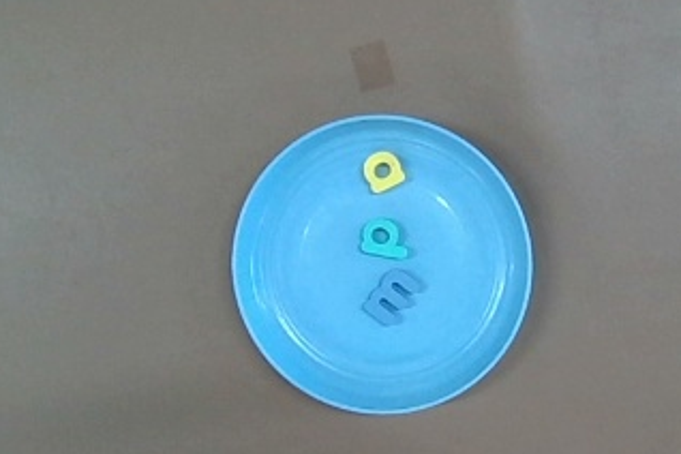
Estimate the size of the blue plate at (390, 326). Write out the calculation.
Physical size: about 19.7 cm
Edges: (232, 264), (532, 264)
Size in pixels = 532 - 232 = 300 px
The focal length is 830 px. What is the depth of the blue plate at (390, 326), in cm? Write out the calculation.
Distance = focal length * physical size / size in pixels = 830 * 19.7 / 300 = 54.5 cm
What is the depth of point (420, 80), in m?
0.55
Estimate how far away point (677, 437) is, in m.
0.58
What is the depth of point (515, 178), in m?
0.56
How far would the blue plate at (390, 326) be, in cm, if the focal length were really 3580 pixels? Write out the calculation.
Distance = focal length * physical size / size in pixels = 3580 * 19.7 / 300 = 235.1 cm
